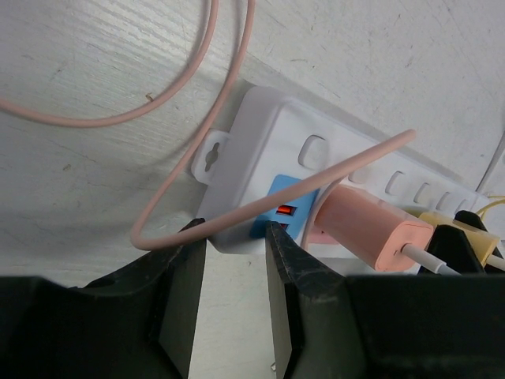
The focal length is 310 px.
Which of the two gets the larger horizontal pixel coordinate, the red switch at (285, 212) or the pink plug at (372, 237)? the pink plug
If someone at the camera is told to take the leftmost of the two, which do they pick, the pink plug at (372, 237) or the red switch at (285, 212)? the red switch
